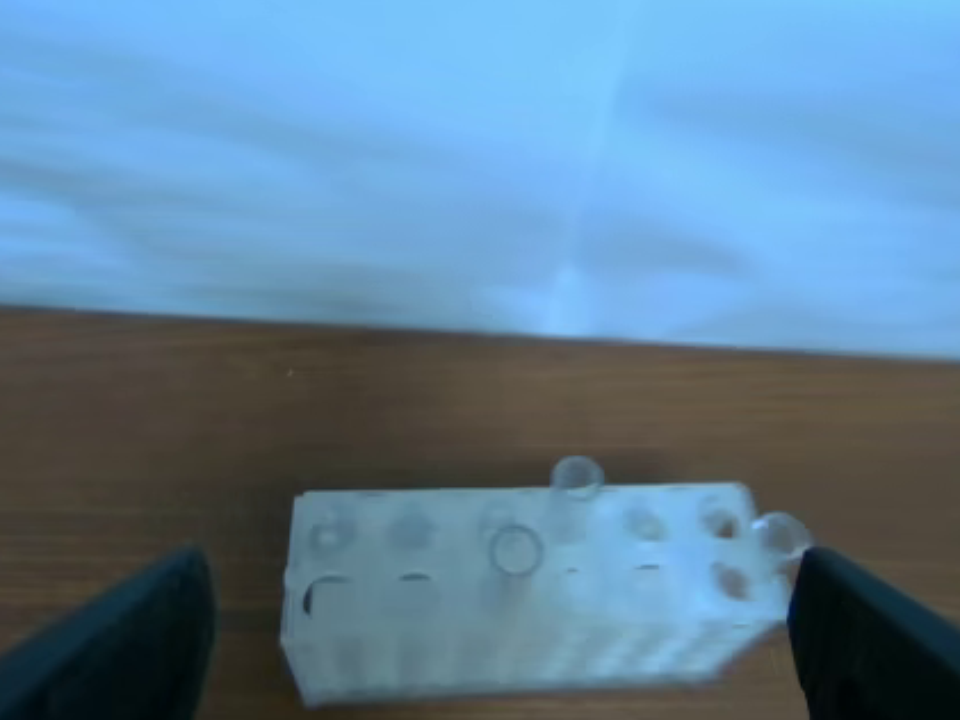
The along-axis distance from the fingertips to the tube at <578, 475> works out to 6.9 inches.
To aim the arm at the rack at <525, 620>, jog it 0.2 inches right and 6.0 inches down.
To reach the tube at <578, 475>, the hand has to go right.
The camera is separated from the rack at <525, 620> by 11.0 inches.
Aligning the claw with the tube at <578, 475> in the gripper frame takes 1.1 inches right and 4.7 inches down.
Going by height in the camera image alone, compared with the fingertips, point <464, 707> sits lower.
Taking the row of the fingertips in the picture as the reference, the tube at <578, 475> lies above it.
